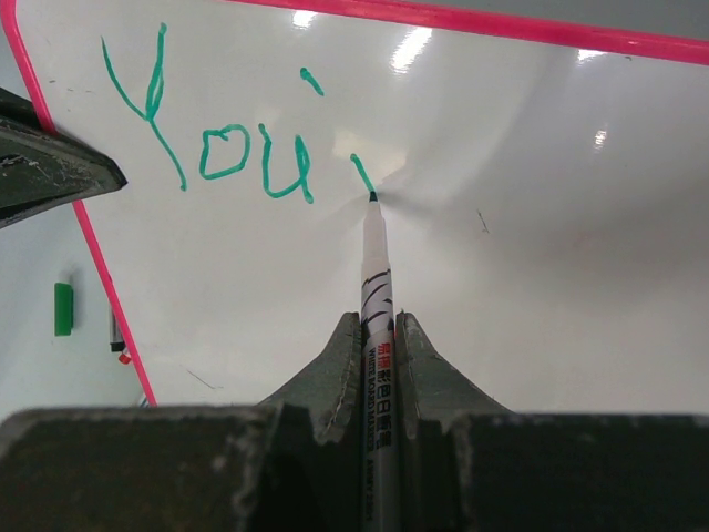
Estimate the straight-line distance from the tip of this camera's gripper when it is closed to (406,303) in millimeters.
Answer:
61

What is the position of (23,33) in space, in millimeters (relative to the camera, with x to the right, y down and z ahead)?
(-122, -86, 183)

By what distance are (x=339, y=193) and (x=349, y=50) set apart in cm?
5.3

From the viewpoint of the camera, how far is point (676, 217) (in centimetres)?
16.0

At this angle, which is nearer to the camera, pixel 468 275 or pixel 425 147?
pixel 425 147

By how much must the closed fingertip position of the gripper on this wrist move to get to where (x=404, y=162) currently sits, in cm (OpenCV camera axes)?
(1.0, -5.6, 2.4)

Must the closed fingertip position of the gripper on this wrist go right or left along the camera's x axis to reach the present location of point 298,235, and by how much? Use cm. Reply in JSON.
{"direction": "left", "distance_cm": 3.3}

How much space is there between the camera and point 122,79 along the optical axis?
7.36 inches

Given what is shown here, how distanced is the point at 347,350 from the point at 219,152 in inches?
4.82

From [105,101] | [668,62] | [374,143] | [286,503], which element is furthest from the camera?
[105,101]

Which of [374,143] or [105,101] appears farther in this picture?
[105,101]

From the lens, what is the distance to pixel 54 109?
0.201m

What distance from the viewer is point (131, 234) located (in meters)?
0.238

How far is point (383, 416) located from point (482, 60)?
11.5 cm

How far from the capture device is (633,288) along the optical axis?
7.05 inches

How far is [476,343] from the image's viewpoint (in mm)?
206

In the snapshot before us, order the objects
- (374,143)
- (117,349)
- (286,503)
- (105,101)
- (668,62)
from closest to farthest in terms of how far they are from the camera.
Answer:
(286,503)
(668,62)
(374,143)
(105,101)
(117,349)

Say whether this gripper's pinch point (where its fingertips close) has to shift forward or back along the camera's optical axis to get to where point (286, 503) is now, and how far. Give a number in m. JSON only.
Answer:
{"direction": "back", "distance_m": 0.117}

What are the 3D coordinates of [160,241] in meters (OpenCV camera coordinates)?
(-0.094, -0.012, 0.236)

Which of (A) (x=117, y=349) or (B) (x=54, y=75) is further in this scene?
(A) (x=117, y=349)

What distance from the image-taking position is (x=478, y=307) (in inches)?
7.72

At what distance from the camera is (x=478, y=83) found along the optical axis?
0.153m

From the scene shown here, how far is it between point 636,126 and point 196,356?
0.837 ft

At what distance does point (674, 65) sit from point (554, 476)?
0.153 m

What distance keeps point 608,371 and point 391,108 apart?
14.5 centimetres

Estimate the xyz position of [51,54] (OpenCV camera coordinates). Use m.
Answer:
(-0.114, -0.080, 0.187)

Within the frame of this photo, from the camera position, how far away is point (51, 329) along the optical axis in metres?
0.401
